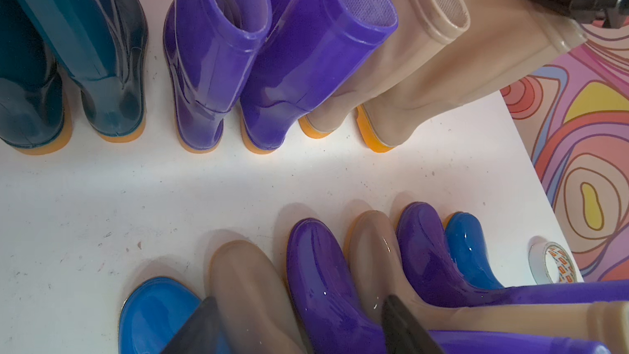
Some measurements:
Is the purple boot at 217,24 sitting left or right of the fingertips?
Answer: Left.
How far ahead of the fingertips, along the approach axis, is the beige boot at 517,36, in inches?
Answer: ~9.4 in.
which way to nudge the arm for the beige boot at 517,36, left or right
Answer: Right.
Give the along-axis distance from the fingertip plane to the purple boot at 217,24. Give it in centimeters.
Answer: ~9.3 cm.
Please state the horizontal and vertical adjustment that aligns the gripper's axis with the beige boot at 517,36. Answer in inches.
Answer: 8.7 in right; 2.4 in up.
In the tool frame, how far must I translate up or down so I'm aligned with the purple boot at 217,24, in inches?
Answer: 3.2 in up.
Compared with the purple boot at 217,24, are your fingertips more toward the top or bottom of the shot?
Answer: Bottom.
